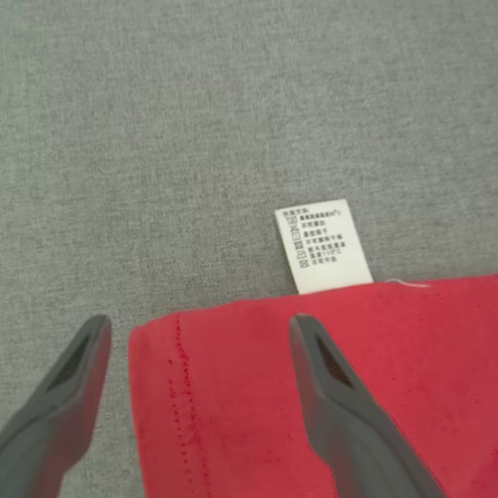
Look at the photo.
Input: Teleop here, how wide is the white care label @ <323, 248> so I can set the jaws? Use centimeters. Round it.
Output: 2 centimetres
